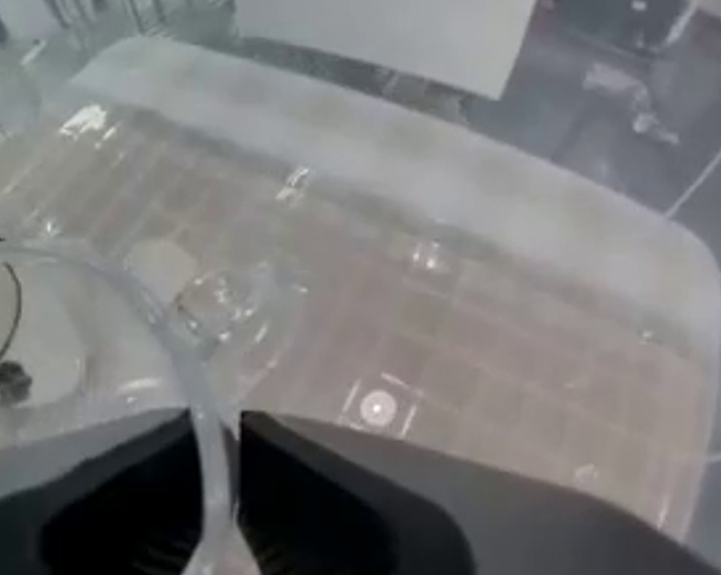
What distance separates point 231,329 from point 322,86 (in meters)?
0.235

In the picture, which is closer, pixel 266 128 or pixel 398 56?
pixel 398 56

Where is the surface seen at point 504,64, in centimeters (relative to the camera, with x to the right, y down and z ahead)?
(7.7, -10.4, 18.4)

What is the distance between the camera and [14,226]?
245 mm

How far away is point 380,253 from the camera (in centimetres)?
27.6

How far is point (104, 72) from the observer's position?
0.325 metres

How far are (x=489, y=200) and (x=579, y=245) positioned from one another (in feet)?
0.240

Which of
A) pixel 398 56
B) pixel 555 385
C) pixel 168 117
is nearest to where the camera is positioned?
pixel 398 56

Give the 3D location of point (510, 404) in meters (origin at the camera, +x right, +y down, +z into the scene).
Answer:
(0.090, 0.069, 0.248)

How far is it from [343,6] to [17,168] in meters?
0.323

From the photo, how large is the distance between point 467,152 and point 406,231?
0.309 feet

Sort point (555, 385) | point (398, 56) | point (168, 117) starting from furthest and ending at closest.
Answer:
point (168, 117) → point (555, 385) → point (398, 56)

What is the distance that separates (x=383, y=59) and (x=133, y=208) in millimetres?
208

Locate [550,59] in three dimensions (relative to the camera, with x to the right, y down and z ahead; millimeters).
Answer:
(99, -104, 180)

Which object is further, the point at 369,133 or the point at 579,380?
the point at 369,133

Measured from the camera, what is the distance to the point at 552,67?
18.5cm

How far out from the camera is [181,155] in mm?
291

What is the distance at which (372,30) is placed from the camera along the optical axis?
0.190 meters

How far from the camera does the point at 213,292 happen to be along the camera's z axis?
24.9 centimetres

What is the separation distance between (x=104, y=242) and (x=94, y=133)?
127 mm

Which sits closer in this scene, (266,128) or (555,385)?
(555,385)

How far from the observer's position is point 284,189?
28.7 centimetres

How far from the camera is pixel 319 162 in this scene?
0.987 ft
